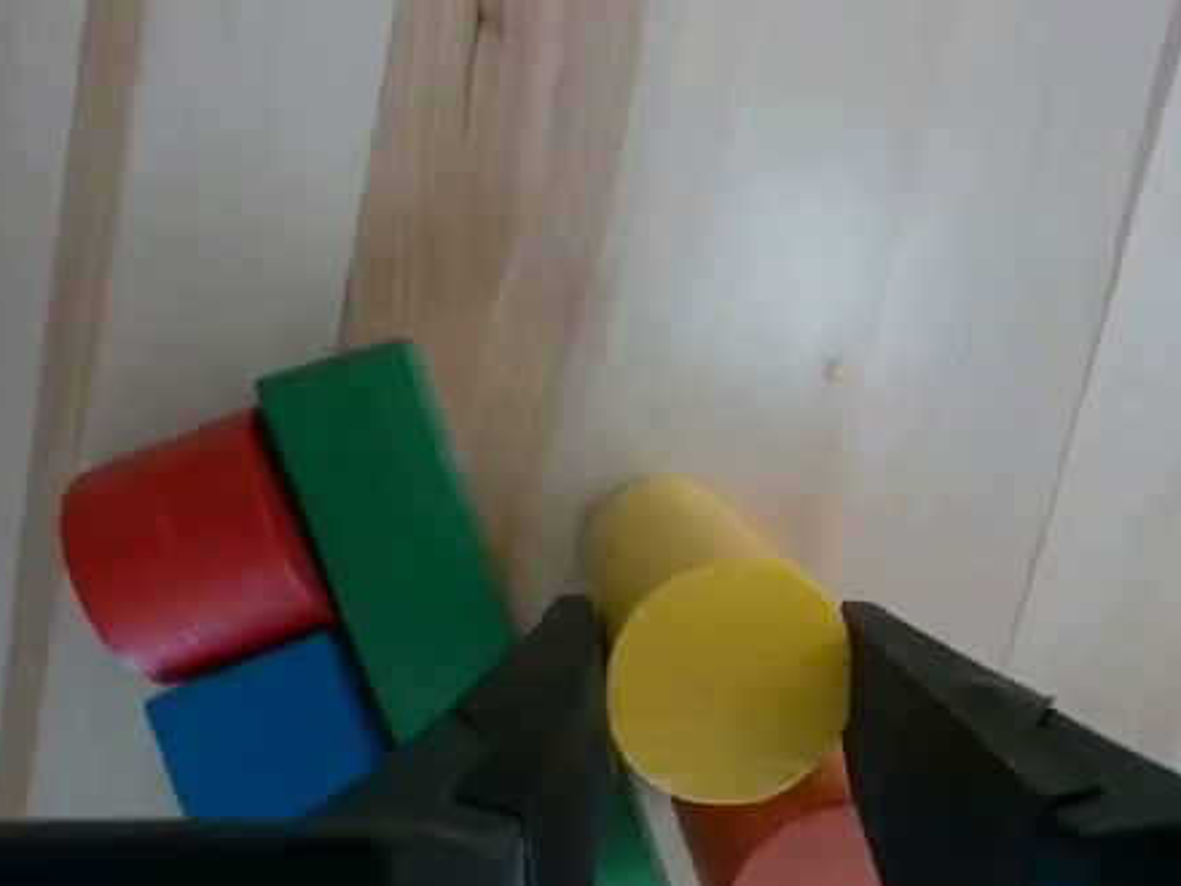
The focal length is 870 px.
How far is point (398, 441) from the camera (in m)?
0.133
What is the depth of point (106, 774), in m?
0.147
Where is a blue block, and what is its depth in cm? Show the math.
Position in the image: (267, 728)
Edge pixels: (169, 777), (370, 700)
Apparent size = sqrt((370 - 169)^2 + (777 - 700)^2) = 215 px
Actual size ≈ 3.1 cm
Depth = focal length * actual size / apparent size = 870 * 3.1 / 215 = 12.5 cm
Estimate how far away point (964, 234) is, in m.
0.155
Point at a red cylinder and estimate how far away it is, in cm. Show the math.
Position in the image: (183, 546)
Edge pixels: (78, 597), (293, 515)
Apparent size = sqrt((293 - 78)^2 + (597 - 515)^2) = 230 px
Actual size ≈ 3.2 cm
Depth = focal length * actual size / apparent size = 870 * 3.2 / 230 = 12.1 cm
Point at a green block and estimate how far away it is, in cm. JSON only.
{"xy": [350, 412], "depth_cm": 13.2}
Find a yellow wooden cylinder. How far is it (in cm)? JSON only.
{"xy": [726, 680], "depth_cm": 9.7}
